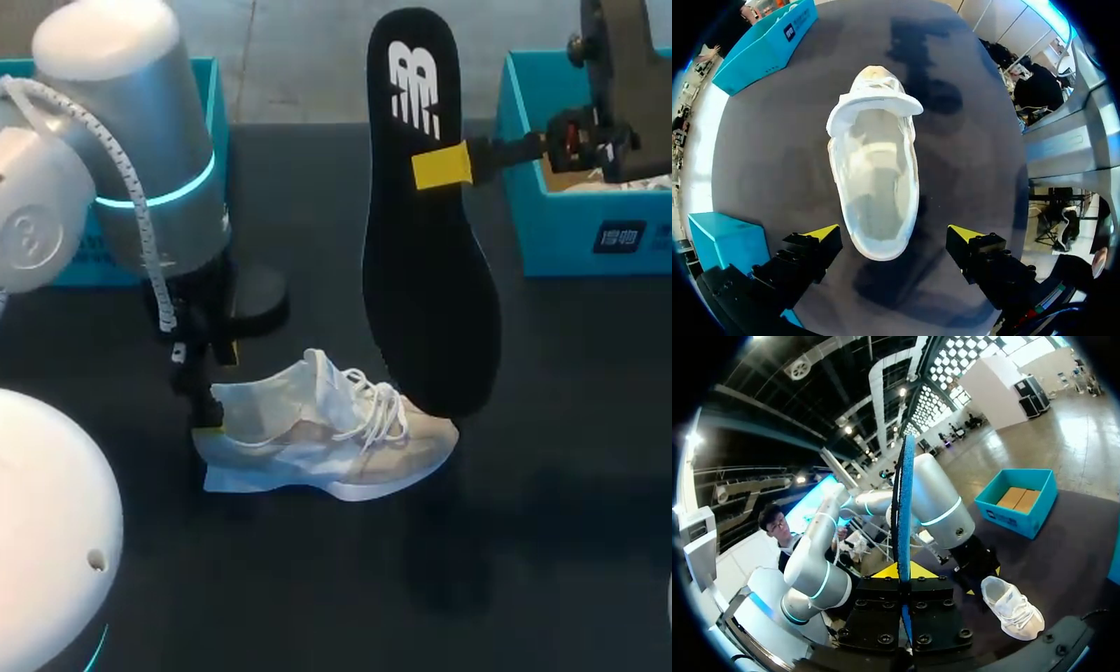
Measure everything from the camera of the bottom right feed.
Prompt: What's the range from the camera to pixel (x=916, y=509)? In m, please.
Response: 0.283 metres

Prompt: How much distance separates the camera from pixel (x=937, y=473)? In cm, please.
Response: 26.0 centimetres

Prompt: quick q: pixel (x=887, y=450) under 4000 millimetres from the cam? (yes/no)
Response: no

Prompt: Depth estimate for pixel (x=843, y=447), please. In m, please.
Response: 6.913 metres

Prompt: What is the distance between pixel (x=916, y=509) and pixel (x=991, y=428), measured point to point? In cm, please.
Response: 704.5 centimetres

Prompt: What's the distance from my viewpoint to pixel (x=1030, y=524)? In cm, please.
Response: 39.9 centimetres

